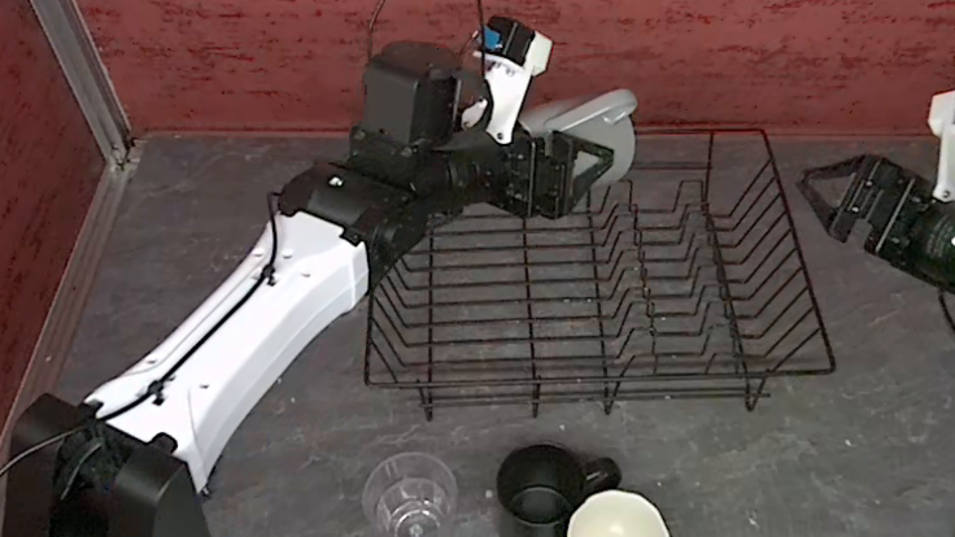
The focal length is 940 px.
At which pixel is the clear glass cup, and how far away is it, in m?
(410, 501), 0.915 m
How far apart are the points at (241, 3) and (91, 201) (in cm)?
35.0
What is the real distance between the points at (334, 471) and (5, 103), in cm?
53.3
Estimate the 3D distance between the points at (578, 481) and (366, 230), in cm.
36.6
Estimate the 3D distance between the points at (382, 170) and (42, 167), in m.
0.645
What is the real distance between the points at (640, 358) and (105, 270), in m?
0.643
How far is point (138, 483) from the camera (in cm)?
44.7
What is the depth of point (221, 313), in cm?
52.9
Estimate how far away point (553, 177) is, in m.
0.722
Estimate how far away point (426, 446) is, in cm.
96.2
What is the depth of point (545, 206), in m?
0.730
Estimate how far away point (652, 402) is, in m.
0.994
